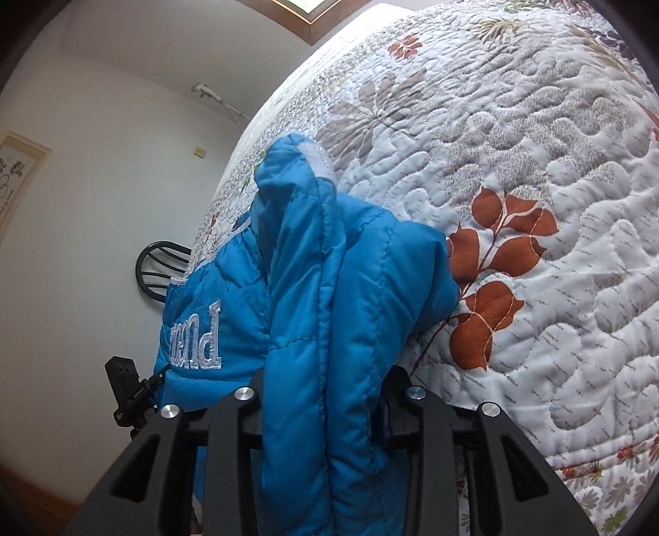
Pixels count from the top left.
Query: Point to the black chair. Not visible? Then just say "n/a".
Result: (159, 264)
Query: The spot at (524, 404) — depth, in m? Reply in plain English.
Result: Measured from the camera, the spot at (524, 404) is 0.063 m away.
